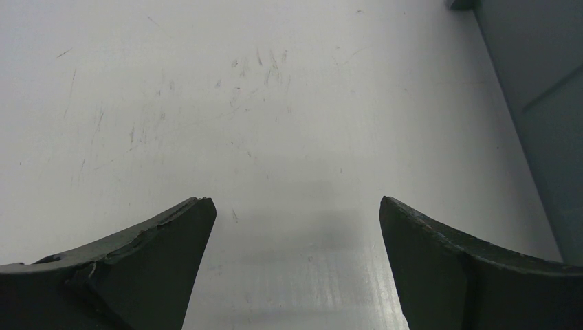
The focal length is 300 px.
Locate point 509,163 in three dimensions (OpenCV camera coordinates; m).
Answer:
(0.149, -0.003, 0.205)

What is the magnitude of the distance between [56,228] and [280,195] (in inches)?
6.04

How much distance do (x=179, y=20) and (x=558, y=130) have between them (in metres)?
0.287

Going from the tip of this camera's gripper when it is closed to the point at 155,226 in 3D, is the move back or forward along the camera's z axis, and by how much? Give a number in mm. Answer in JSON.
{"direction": "back", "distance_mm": 49}

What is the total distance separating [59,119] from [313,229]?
0.208 metres

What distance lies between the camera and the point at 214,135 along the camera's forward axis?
0.216 metres

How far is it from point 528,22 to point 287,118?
172mm

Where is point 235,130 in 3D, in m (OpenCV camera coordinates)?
(-0.044, -0.027, 0.217)

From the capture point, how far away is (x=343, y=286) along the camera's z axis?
18.4cm

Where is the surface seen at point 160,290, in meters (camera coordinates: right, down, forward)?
(-0.045, 0.041, 0.098)

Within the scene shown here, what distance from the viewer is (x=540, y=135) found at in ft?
0.635

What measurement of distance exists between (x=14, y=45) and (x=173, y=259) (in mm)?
272

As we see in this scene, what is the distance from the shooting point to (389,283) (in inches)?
7.23

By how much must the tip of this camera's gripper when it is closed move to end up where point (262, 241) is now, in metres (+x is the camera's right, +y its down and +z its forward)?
(-0.020, 0.029, 0.044)

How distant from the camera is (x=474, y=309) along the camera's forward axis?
0.071 meters

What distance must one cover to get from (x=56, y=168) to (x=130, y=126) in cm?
5.9

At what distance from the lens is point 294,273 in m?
0.187

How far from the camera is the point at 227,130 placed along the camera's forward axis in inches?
8.56

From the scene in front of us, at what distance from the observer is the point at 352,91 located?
22.5cm

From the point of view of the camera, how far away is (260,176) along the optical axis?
20.6cm

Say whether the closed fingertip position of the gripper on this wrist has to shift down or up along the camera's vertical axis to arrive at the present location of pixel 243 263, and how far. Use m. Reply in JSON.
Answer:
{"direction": "down", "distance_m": 0.043}

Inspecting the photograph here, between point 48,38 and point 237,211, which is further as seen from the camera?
point 48,38

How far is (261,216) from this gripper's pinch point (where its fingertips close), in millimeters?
55
